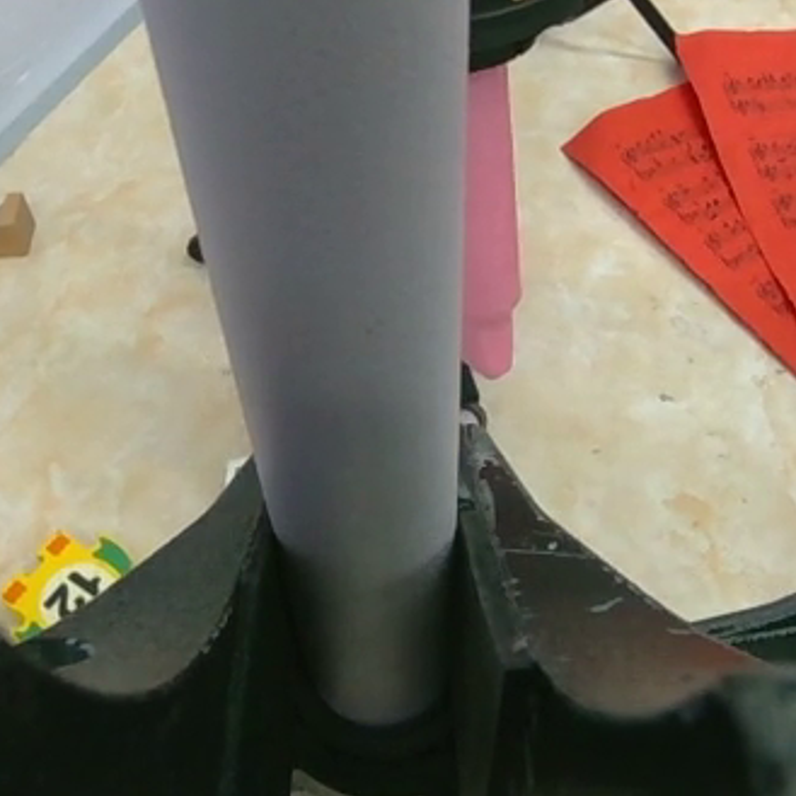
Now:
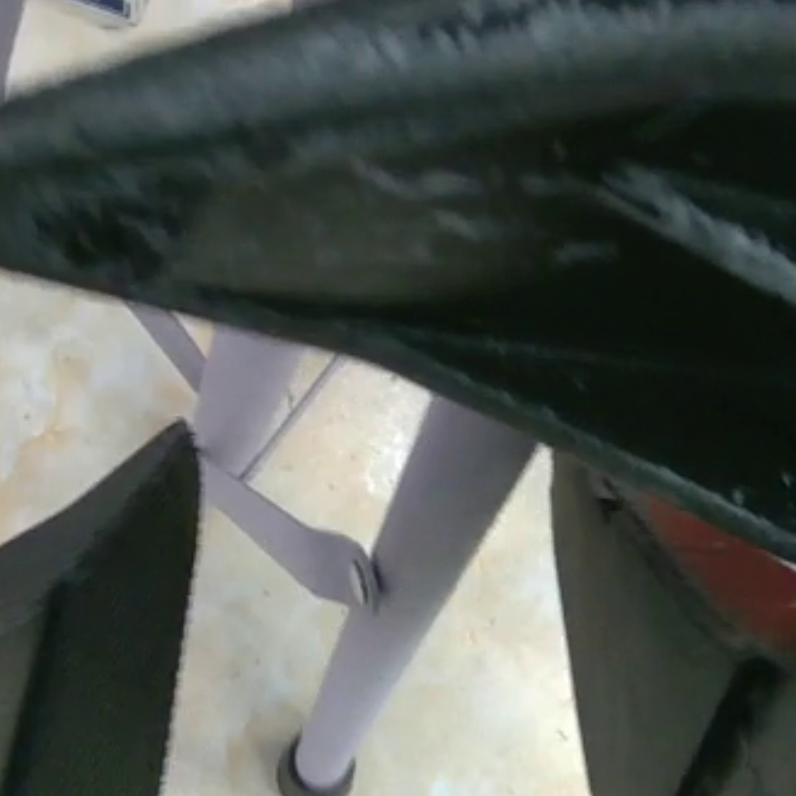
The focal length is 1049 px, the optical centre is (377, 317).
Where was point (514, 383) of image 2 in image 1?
moved
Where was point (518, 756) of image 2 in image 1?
out of view
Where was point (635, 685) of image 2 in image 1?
on the gripper
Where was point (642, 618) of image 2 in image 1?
on the gripper
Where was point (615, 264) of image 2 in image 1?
moved
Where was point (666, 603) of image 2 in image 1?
on the gripper
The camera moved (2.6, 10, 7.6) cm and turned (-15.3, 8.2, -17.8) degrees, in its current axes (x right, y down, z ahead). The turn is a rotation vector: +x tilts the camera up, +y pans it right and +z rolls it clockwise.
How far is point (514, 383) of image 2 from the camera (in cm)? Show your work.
In image 1: it moved, so can't triangulate
Depth by eye ≈ 8.3 cm
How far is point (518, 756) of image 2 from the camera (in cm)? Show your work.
In image 1: out of view, so can't triangulate
Depth by eye ≈ 29.2 cm
